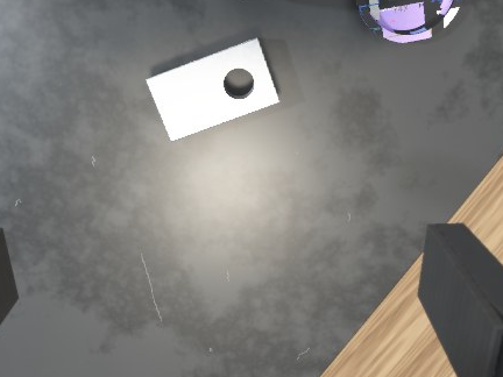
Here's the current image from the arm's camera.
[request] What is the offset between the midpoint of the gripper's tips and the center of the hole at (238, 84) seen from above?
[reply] 3.1 cm
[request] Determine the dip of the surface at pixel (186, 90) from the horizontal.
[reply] 0 deg
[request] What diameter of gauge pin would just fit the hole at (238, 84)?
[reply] 1.6 cm
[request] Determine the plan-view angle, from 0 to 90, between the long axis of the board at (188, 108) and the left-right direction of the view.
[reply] 20 deg
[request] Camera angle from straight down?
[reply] 17 deg
